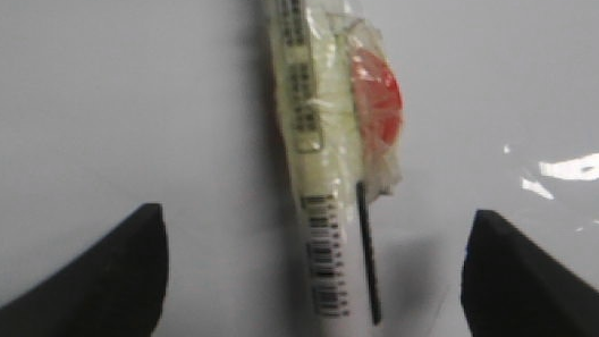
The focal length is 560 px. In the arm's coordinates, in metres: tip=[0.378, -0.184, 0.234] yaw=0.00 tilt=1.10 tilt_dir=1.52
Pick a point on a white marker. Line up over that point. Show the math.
White marker: pixel (308, 123)
Where the gripper would land: (318, 246)
Offset right in the picture ≈ -0.005 m
Offset up in the picture ≈ 0.017 m
Picture right, in the arm's axes = (cos(yaw), sin(yaw)) = (cos(0.00), sin(0.00)) = (1.000, 0.000)
Picture up, in the arm's axes = (-sin(yaw), cos(yaw)) = (0.000, 1.000)
Move = offset right × picture right + offset up × picture up = -0.005 × (1.000, 0.000) + 0.017 × (0.000, 1.000) = (-0.005, 0.017) m
New position = tip + move = (0.378, -0.184) + (-0.005, 0.017) = (0.373, -0.167) m
Length of the move = √((-0.005)² + 0.017²) = 0.018 m
Lined up before moving (within 0.02 m)? 0.018 < 0.02, so yes
